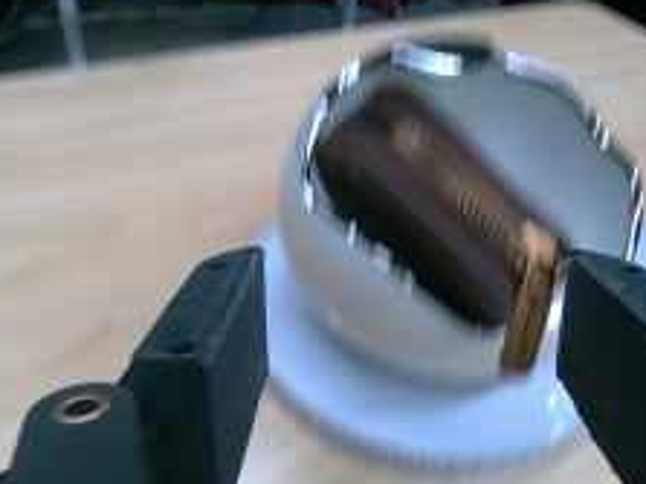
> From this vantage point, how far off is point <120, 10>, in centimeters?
201 cm
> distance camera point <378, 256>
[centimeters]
19 cm
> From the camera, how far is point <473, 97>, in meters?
0.25 m
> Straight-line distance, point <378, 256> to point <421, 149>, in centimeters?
3 cm
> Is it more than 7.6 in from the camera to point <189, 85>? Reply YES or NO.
YES
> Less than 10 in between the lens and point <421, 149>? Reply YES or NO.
YES
